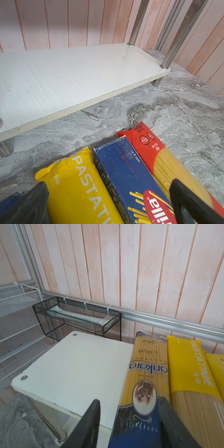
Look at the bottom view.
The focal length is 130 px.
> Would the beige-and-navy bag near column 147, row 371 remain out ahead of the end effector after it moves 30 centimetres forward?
No.
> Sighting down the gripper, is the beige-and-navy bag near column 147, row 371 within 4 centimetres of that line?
No.
